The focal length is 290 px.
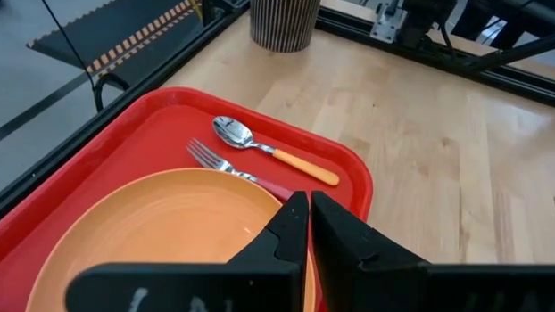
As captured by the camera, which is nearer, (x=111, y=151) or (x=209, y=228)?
(x=209, y=228)

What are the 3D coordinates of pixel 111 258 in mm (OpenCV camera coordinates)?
(-167, 103, 289)

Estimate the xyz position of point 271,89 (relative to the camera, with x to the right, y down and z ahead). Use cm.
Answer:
(-1.0, -11.6, 50.7)

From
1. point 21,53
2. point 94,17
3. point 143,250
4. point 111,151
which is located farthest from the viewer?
point 94,17

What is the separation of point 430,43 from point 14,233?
2.457ft

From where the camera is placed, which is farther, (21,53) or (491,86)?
(21,53)

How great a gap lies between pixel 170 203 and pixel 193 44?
0.330 m

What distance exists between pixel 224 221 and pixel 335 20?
0.542 m

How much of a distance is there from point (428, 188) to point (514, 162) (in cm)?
18.3

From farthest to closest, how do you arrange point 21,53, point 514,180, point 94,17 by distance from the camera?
point 94,17 > point 21,53 > point 514,180

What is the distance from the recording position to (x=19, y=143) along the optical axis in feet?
4.610

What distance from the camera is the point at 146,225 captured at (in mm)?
319

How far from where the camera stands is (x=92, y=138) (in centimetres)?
38.5

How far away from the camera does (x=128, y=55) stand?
6.155 feet

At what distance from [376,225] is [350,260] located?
1.080 ft

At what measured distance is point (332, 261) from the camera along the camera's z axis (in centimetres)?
7.8

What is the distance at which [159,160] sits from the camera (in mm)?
390

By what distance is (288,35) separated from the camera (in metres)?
0.551

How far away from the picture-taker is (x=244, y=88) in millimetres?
500

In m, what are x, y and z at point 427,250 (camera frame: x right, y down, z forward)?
(0.187, 0.118, 0.352)

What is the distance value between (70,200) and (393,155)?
17.31 inches

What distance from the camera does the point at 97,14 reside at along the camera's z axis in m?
2.133

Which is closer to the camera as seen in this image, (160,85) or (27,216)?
(27,216)
